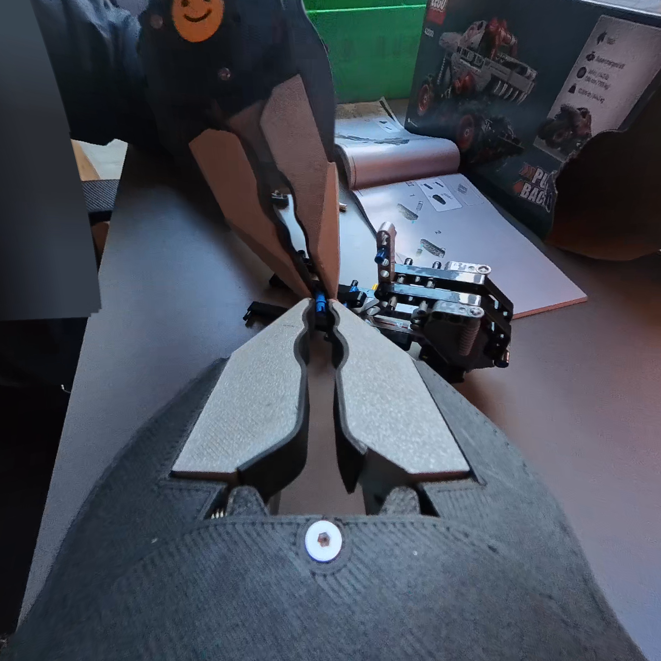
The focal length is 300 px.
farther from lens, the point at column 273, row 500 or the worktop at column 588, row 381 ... worktop at column 588, row 381
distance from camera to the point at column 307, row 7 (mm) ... 513
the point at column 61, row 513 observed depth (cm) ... 15
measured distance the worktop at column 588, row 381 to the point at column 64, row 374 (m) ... 0.40
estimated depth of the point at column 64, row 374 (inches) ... 10
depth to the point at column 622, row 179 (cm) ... 23
